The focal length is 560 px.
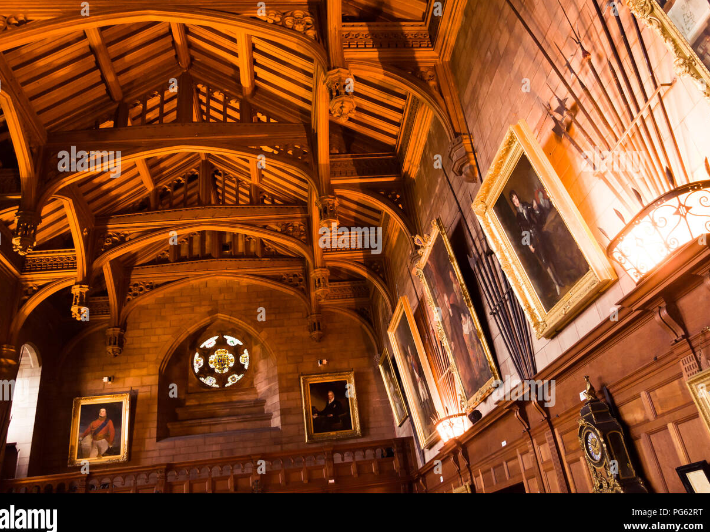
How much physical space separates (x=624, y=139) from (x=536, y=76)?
58.5 inches

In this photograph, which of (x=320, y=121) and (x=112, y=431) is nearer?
(x=320, y=121)

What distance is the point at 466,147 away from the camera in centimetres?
694

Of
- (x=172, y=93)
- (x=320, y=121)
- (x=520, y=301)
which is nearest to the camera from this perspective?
(x=520, y=301)

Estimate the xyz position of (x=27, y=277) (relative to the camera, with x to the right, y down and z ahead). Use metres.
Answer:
(-7.07, 0.25, 12.01)

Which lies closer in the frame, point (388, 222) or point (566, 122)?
point (566, 122)

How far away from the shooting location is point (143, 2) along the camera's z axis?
724cm

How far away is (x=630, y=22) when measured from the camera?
12.5ft

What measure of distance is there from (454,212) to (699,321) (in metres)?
4.55

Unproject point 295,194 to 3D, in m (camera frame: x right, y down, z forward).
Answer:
(-1.32, -1.60, 12.44)

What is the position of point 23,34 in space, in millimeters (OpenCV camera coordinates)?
(-4196, -2929, 7044)

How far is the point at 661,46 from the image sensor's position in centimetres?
355

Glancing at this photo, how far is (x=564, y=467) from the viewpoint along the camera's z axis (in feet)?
17.7

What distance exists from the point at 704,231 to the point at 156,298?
13.6 m

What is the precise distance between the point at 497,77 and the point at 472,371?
3.75 metres

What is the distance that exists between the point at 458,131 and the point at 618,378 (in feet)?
12.7

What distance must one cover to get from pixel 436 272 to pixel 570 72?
3.96 meters

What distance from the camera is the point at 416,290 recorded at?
33.3 ft

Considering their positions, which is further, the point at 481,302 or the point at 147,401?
the point at 147,401

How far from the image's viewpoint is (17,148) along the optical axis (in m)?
8.81

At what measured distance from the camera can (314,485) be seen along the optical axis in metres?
11.7

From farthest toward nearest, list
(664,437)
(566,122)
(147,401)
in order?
(147,401)
(566,122)
(664,437)

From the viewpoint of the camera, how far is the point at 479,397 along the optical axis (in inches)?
288
